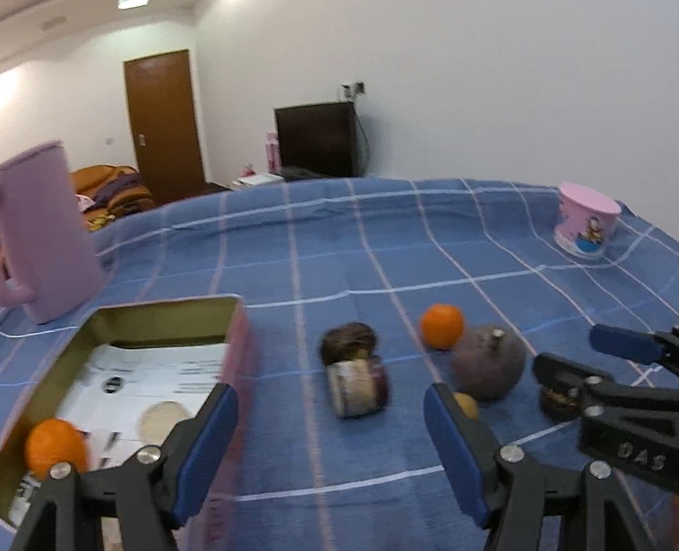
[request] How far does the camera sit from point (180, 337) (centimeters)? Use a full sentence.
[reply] Relative to the camera, point (180, 337) sits at a depth of 25 cm.
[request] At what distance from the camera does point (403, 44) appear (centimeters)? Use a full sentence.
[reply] Point (403, 44) appears at a camera distance of 122 cm.
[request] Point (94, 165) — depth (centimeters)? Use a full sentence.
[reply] In this image, the depth of point (94, 165) is roughly 299 cm.
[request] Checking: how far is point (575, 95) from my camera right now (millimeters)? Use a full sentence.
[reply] Point (575, 95) sits 748 mm from the camera.
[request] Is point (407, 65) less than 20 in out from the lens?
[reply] nope
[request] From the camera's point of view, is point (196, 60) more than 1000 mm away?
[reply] yep
